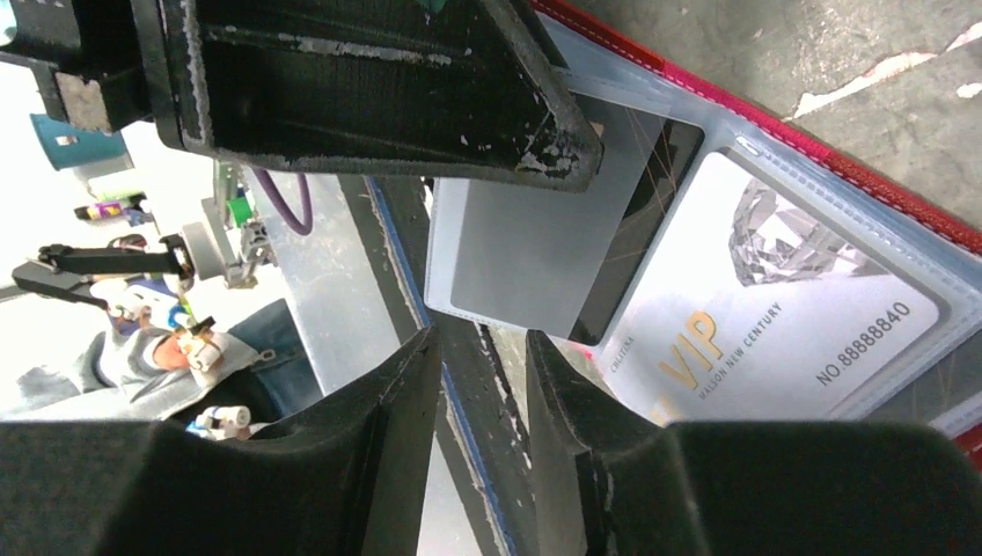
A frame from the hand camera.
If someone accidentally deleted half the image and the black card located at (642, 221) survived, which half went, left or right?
left
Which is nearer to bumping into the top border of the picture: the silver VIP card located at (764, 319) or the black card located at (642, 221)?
the black card
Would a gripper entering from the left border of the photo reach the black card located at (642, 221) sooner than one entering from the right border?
no
